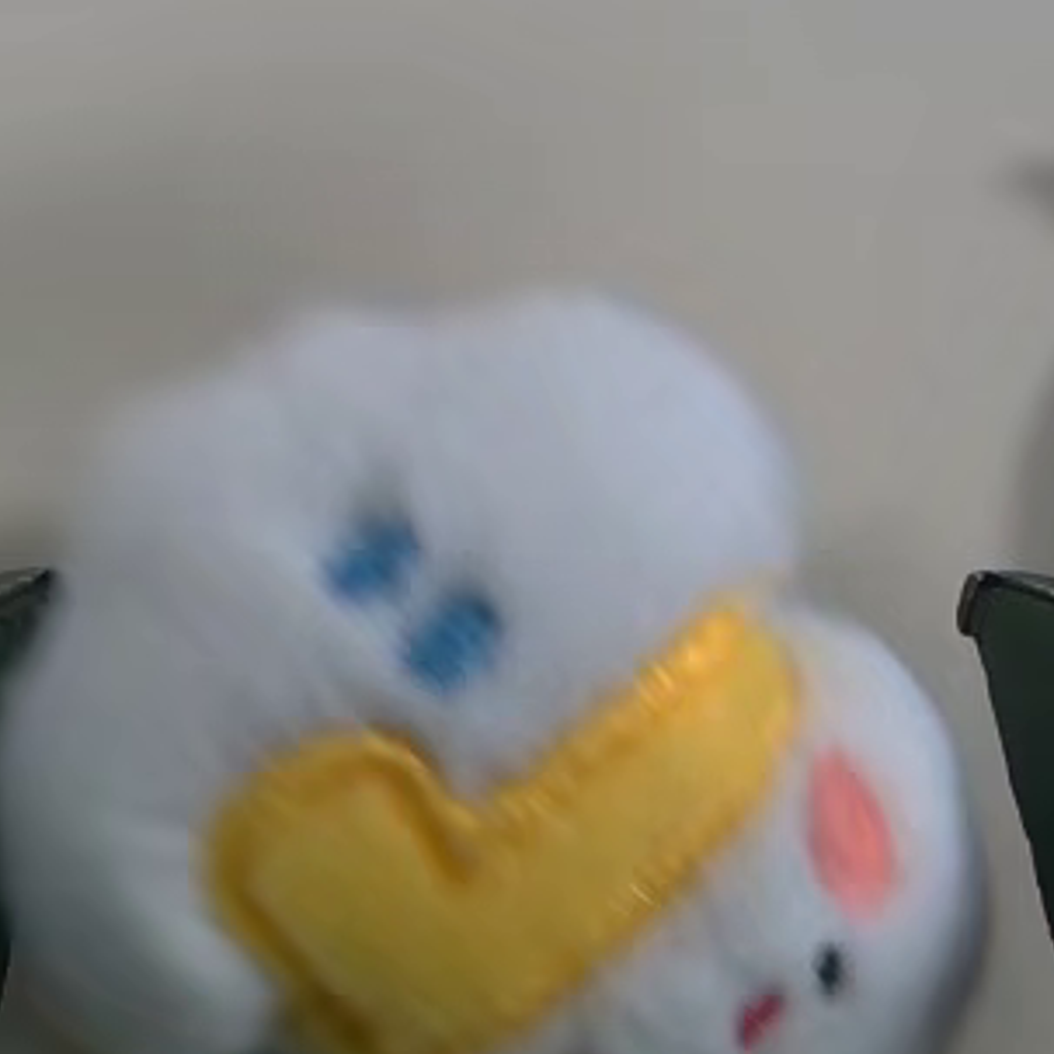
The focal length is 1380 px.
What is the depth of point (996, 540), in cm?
12.7
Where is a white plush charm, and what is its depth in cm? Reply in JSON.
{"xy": [485, 707], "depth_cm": 7.8}
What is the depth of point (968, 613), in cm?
10.3
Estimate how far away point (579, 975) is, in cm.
7.7
